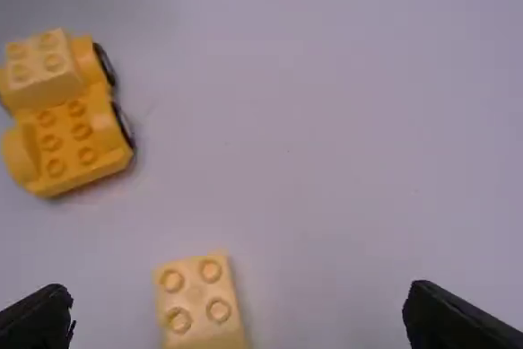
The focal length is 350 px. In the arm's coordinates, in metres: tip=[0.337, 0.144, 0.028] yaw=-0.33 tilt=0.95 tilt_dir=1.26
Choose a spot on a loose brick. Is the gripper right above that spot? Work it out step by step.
Loose brick: at (204, 320)
Where the gripper would land: (244, 322)
Error right in the picture ≈ -0.016 m
Error up in the picture ≈ 0.001 m
Picture right, in the arm's axes = (cos(yaw), sin(yaw)) = (cos(-0.33), sin(-0.33)) = (0.946, -0.324)
Picture up, in the arm's axes = (-sin(yaw), cos(yaw)) = (0.324, 0.946)
Move = error right × picture right + error up × picture up = -0.016 × (0.946, -0.324) + 0.001 × (0.324, 0.946) = (-0.015, 0.006) m
New position = tip + move = (0.337, 0.144) + (-0.015, 0.006) = (0.322, 0.150) m
Distance to move = √((-0.015)² + 0.006²) = 0.016 m
Lined up (within 0.02 m)? 0.016 < 0.02, so yes
